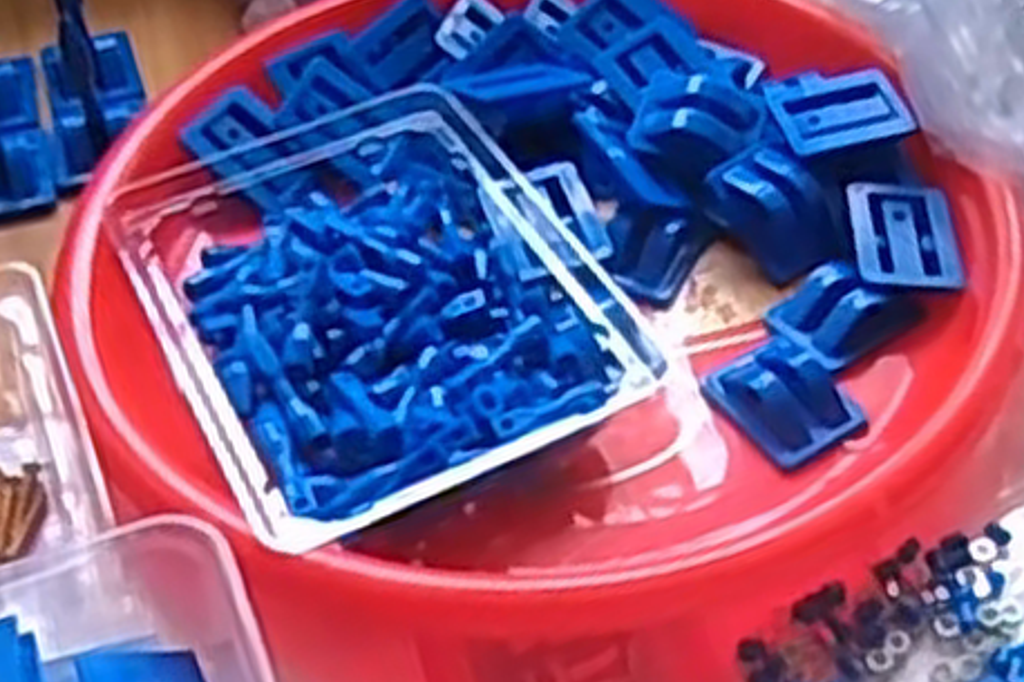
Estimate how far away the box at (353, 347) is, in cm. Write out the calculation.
Opposite edges: (180, 393), (565, 221)
Physical span ~ 13.2 cm
Span in pixels = sqrt((565 - 180)**2 + (393 - 221)**2) = 422 px
Focal length ~ 1550 px
Distance from the camera = focal length * physical span / span in pixels = 1550 * 13.2 / 422 = 48.5 cm
